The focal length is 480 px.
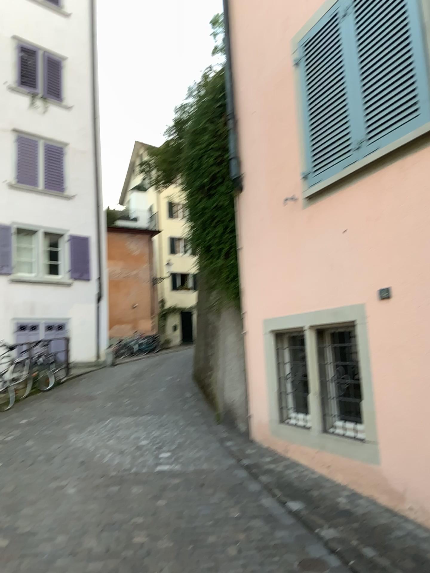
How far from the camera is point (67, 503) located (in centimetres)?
369

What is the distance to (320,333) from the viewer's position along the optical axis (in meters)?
4.28

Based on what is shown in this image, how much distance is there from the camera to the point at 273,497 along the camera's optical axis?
12.4 ft

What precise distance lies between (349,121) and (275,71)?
4.87ft

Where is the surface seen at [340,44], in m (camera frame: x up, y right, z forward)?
(1.97, 1.02, 3.93)

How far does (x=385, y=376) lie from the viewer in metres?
3.45

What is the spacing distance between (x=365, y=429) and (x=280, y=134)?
9.59ft

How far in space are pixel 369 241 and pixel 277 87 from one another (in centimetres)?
217

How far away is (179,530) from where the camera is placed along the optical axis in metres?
3.26

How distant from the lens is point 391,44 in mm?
3412

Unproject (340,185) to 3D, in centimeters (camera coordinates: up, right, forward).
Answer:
(83, 104, 400)

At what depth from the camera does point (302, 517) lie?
3.41 m

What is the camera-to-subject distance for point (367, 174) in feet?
12.1

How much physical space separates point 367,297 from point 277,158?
193cm

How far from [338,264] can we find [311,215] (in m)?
0.62

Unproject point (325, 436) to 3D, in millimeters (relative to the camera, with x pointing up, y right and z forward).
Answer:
(-1320, 947, 4160)

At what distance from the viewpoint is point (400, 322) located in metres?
3.28

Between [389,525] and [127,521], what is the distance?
1786 mm
